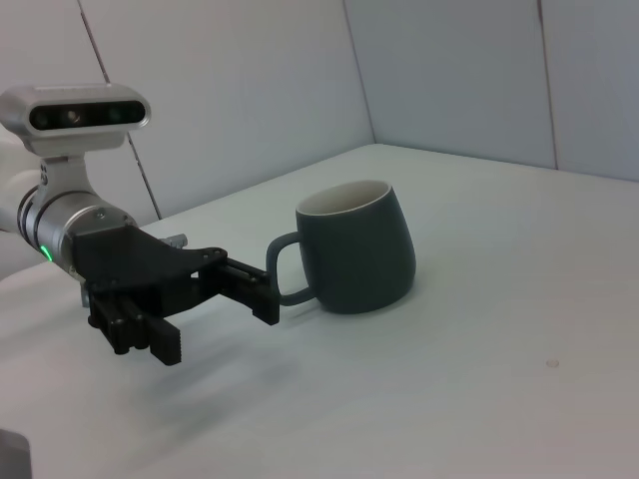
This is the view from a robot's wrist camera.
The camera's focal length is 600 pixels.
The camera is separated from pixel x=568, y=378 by 354 mm.
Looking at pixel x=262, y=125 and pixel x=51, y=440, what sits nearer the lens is pixel x=51, y=440.
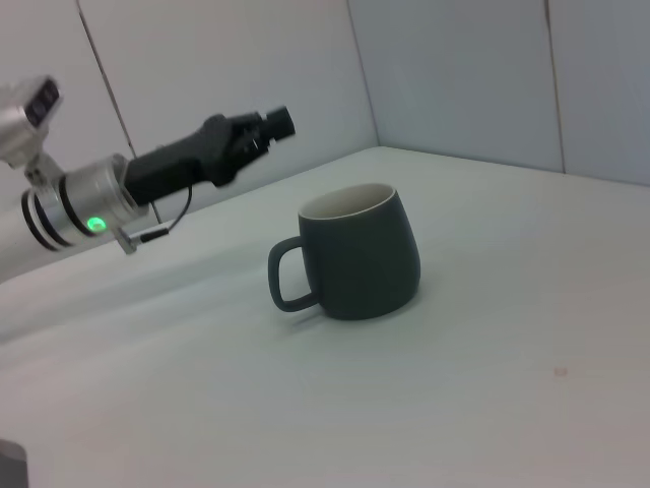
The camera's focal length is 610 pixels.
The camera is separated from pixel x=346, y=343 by 456 mm.
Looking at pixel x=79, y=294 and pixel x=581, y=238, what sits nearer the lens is pixel x=581, y=238.
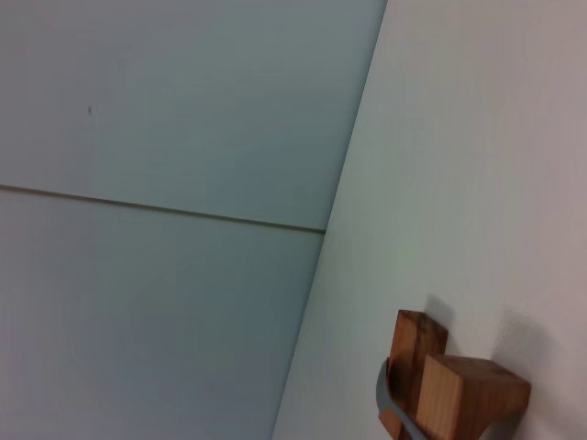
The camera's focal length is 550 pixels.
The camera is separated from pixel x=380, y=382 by 278 mm.
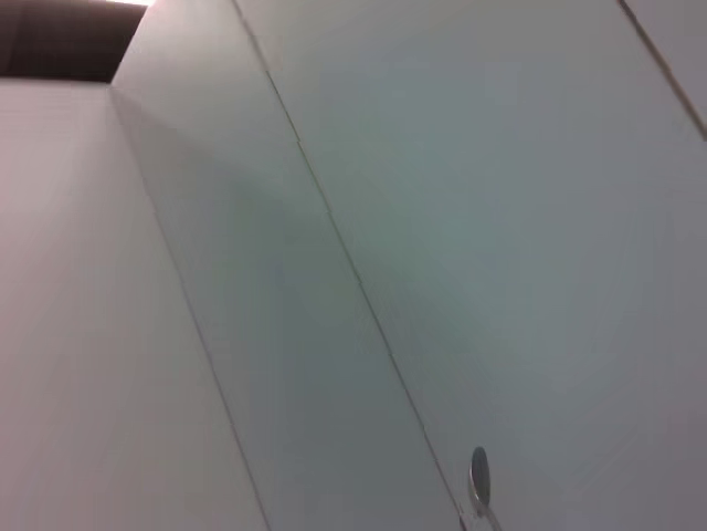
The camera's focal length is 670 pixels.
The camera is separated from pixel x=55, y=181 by 1076 mm.
